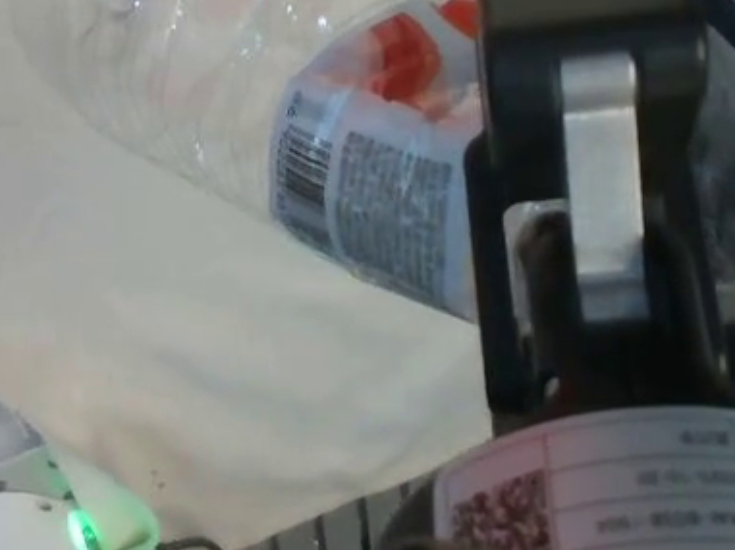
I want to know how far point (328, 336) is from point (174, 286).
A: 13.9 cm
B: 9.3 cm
A: 13.9 cm
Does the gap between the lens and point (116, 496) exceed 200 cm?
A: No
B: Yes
A: No
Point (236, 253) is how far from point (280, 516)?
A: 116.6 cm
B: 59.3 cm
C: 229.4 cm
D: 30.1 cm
D: 30.1 cm
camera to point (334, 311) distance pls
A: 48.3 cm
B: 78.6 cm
B: 78.6 cm
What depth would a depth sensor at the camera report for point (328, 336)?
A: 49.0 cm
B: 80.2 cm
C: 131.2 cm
B: 80.2 cm
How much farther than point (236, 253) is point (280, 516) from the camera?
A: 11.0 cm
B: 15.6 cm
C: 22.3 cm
C: 22.3 cm
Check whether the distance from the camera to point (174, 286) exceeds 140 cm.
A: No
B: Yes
A: No
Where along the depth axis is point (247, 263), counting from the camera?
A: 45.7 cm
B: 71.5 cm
B: 71.5 cm
